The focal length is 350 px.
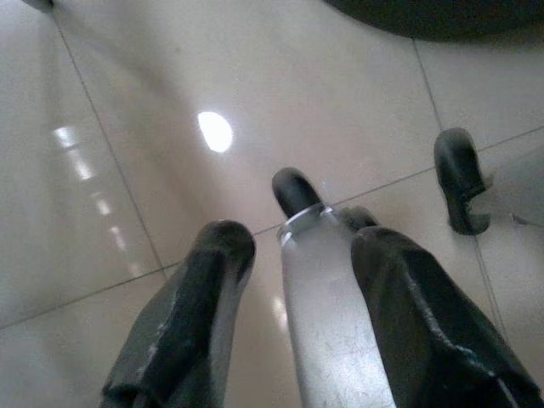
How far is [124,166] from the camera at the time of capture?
701mm

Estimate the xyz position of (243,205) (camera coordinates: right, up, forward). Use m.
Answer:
(-0.062, -0.004, 0.689)

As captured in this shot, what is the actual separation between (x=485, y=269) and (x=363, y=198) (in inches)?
10.93

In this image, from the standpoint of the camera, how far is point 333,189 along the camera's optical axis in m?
0.671

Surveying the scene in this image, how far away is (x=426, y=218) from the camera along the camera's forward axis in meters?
0.665

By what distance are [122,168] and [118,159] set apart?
0.020 metres

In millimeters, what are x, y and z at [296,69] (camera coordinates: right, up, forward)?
(41, 253, 654)

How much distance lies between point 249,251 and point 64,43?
2.519 feet

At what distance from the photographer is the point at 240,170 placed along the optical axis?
0.684 metres

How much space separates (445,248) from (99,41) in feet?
2.582

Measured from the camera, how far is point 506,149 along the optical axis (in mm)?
647

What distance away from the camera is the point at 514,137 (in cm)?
64.4

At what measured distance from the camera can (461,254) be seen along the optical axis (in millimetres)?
670

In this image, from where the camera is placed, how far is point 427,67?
2.091 feet

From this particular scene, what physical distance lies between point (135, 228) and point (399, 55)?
618mm

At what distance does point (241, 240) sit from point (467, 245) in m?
0.683

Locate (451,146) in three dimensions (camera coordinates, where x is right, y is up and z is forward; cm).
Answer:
(29.7, 9.5, 57.8)

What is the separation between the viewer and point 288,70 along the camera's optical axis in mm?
655
